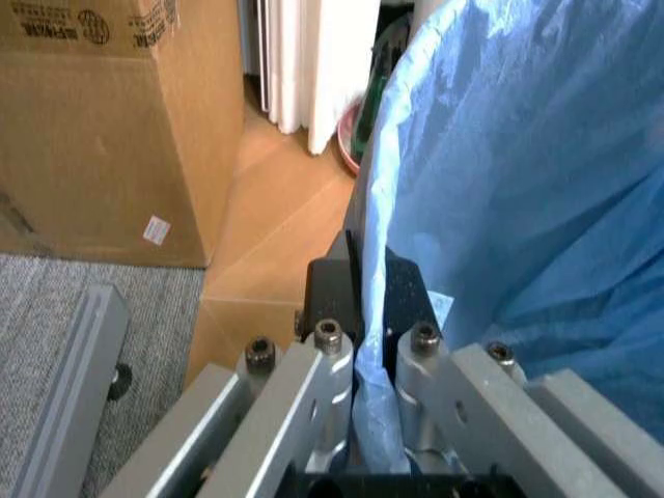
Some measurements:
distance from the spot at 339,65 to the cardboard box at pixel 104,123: 42.5 cm.
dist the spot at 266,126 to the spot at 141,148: 37.5 cm.
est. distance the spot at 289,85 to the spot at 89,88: 39.3 cm.
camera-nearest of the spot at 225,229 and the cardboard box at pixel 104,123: The cardboard box at pixel 104,123.
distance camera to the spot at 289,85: 69.3 cm.
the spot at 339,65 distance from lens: 66.4 cm.
